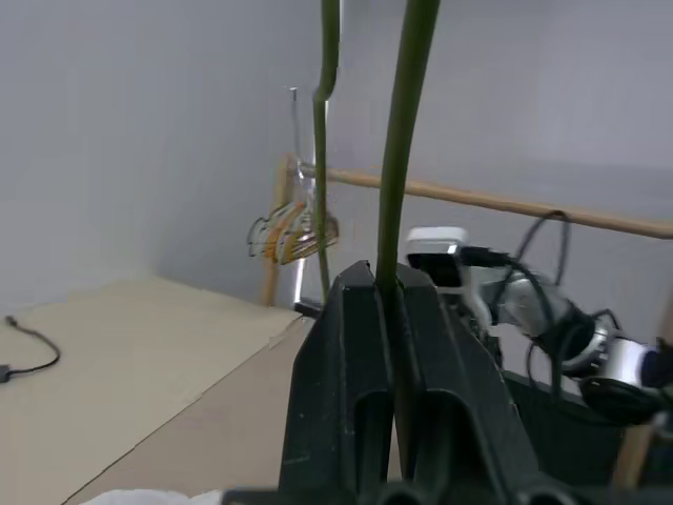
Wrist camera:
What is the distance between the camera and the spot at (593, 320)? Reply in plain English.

About 38.3 centimetres.

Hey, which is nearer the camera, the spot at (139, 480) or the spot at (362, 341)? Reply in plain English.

The spot at (362, 341) is in front.

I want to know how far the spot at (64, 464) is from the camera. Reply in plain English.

37.7 centimetres.

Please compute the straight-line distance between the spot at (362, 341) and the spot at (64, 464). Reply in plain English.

Close to 44.0 centimetres.

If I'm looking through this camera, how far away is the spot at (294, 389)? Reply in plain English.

Around 6.5 centimetres.

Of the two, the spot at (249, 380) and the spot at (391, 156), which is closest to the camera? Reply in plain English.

The spot at (391, 156) is closer to the camera.

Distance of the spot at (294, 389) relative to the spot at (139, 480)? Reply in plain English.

approx 39.8 centimetres

